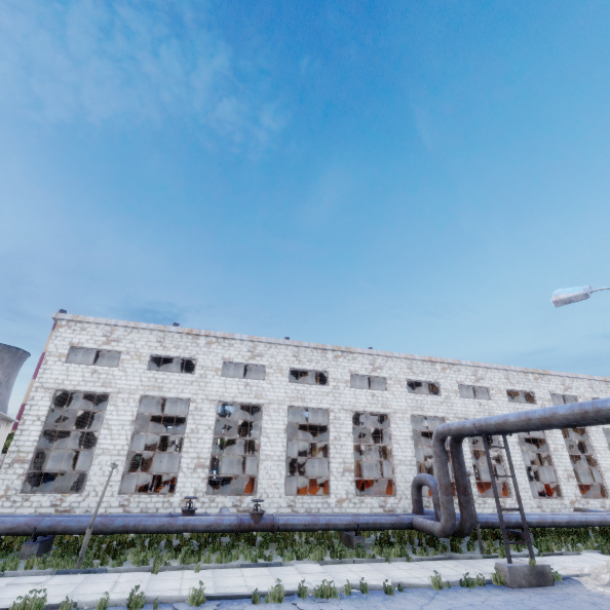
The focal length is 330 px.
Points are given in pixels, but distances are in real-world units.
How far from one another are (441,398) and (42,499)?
82.3 feet

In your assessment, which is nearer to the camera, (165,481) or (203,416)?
(203,416)

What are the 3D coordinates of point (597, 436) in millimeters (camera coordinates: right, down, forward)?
(23907, 10979, 27608)

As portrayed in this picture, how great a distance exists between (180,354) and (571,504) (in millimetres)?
29718

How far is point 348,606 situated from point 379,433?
3328cm

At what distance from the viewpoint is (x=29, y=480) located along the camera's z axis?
1837 centimetres

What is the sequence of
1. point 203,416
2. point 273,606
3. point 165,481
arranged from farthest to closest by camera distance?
point 165,481
point 203,416
point 273,606

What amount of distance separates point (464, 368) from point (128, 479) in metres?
30.3

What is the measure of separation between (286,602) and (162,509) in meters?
11.1

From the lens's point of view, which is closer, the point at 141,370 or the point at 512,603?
the point at 512,603

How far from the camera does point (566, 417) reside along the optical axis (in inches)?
404

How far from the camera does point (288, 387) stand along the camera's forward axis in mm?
21995

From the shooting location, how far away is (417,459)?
136 feet

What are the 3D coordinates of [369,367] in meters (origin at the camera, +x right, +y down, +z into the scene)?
(4.69, 4.72, 24.37)

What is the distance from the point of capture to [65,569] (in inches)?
418

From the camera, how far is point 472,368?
27.0m

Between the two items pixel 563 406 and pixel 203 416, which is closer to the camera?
pixel 563 406

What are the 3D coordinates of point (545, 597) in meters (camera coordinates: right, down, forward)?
(7.42, 9.08, 10.36)

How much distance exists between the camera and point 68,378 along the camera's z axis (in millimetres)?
18565

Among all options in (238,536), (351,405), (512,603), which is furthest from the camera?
(351,405)

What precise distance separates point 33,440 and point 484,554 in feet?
75.0

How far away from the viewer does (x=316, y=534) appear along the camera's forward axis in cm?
1709

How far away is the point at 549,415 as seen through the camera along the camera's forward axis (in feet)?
35.2
